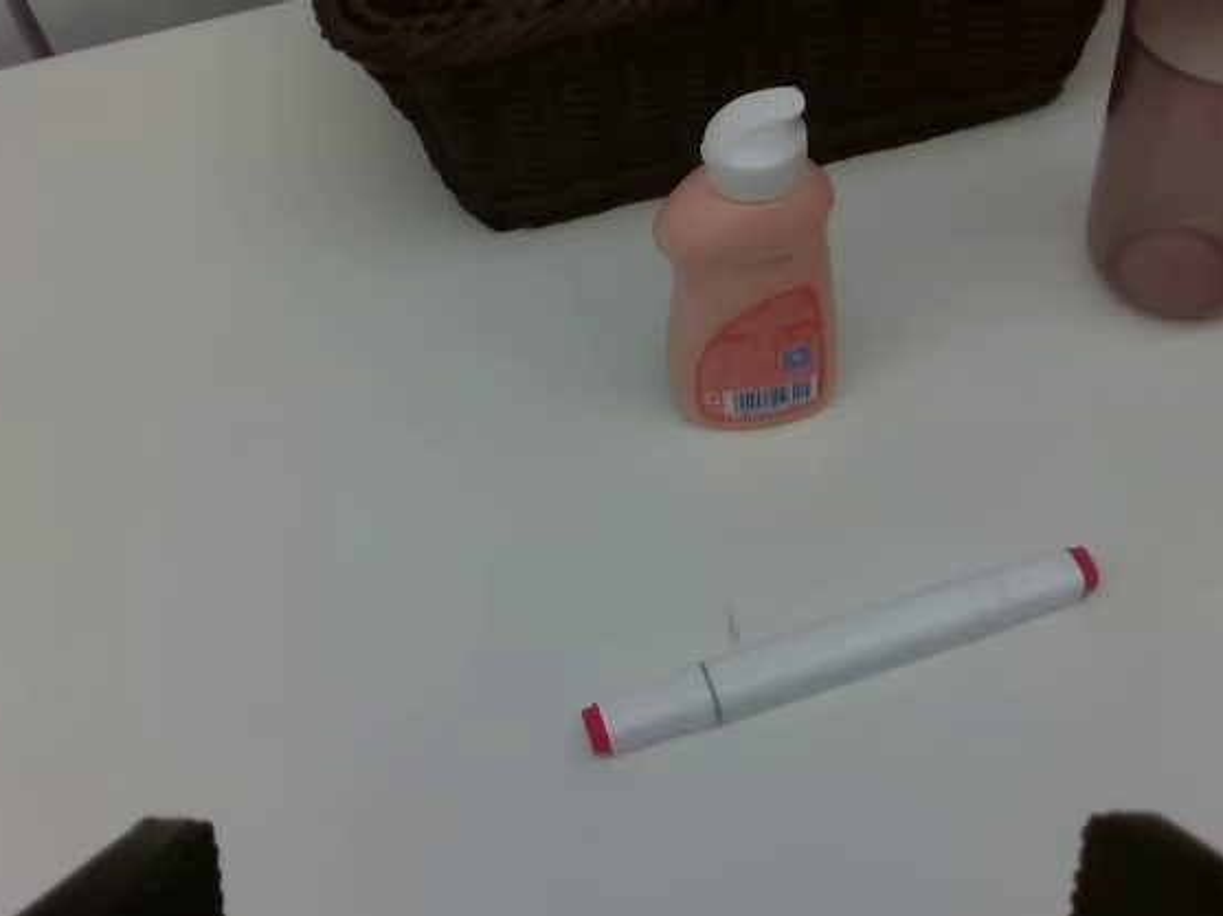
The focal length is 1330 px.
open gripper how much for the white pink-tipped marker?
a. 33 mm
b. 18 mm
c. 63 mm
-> b
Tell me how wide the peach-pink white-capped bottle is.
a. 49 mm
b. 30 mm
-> a
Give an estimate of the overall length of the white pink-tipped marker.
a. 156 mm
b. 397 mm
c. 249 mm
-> a
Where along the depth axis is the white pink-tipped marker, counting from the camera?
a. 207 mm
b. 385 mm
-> b
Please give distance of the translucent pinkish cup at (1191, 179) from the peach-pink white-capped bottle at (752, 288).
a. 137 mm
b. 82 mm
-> a
